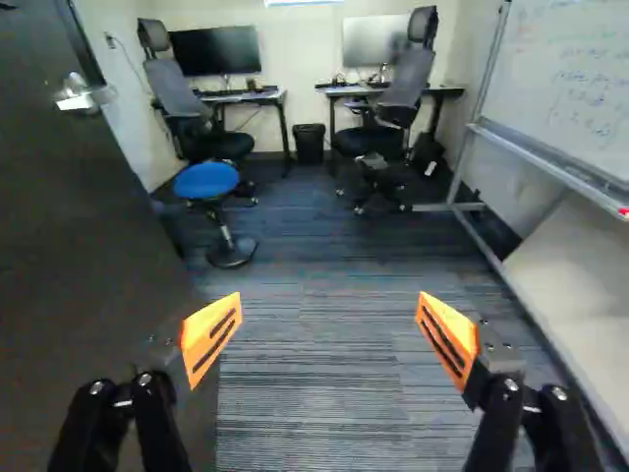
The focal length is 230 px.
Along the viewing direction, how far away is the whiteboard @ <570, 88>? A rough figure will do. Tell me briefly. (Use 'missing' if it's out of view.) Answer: Maybe 0.83 m.
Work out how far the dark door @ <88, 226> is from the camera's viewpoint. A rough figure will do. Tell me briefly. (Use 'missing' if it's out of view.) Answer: 0.42 m or so.
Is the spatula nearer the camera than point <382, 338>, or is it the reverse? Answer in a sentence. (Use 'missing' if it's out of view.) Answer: missing
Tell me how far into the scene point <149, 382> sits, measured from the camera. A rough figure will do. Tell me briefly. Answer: Roughly 0.10 m from the viewpoint.
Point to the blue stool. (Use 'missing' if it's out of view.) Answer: <206, 181>
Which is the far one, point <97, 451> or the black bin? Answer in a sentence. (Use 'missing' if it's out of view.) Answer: The black bin is the more distant one.
